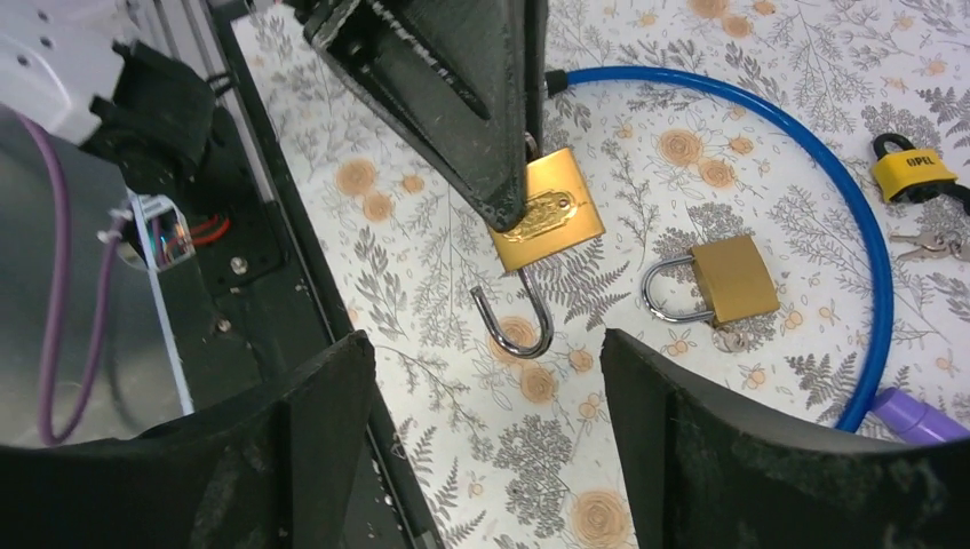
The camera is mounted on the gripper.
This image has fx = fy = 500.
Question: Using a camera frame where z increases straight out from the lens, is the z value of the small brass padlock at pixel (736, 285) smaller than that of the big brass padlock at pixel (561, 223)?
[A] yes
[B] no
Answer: B

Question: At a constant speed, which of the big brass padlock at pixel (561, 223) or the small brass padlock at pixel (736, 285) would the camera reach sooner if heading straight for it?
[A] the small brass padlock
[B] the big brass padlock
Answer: B

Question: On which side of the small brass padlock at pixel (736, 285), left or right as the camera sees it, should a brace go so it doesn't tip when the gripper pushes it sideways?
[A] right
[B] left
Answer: A

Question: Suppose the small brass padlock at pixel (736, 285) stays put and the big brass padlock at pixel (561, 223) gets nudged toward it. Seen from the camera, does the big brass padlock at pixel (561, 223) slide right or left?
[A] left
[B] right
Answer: B

